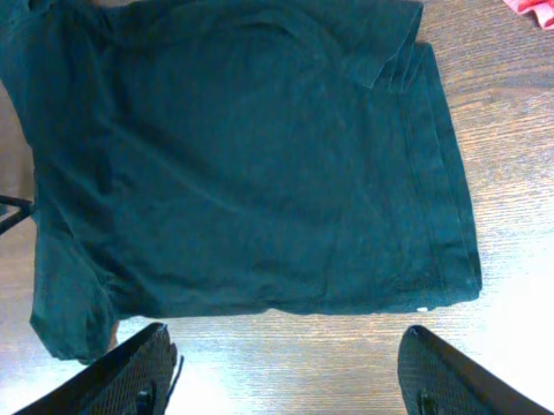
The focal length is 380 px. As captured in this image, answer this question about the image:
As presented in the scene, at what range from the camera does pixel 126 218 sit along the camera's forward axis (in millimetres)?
400

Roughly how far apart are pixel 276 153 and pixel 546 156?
8.29 inches

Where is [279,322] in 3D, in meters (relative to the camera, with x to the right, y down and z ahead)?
(0.003, 0.108, 0.352)

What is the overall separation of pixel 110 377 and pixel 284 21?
327 millimetres

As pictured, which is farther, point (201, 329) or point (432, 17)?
point (201, 329)

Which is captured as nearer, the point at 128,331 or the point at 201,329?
the point at 201,329

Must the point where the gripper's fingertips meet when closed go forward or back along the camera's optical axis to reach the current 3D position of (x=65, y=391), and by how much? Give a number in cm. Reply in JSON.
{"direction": "back", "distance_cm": 3.4}

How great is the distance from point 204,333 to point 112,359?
32.8 cm

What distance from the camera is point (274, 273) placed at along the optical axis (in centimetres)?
34.6

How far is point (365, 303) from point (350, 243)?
5.3 centimetres

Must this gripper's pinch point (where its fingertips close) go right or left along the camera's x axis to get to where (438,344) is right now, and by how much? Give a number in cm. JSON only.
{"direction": "right", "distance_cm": 3.2}

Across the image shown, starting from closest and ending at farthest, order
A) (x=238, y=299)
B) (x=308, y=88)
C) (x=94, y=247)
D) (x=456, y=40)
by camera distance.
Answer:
(x=456, y=40)
(x=308, y=88)
(x=238, y=299)
(x=94, y=247)

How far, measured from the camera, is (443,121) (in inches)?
11.40

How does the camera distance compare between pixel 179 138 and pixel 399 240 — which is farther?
pixel 179 138

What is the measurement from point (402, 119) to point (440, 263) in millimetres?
120

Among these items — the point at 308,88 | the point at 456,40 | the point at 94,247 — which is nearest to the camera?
the point at 456,40

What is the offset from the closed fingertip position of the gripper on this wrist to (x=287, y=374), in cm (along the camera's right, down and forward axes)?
(0.9, 12.2, 25.7)

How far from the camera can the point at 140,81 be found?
1.263 ft

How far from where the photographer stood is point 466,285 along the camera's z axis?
0.288m

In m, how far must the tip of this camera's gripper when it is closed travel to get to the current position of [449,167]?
0.246

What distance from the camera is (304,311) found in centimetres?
34.0

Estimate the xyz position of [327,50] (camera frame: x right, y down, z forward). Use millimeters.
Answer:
(43, -133, 315)

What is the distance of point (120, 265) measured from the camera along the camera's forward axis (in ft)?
1.323

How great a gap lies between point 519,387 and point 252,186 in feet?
0.893

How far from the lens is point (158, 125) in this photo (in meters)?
0.381

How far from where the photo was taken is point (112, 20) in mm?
394

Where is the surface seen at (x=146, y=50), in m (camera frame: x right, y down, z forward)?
(-0.133, -0.160, 0.381)
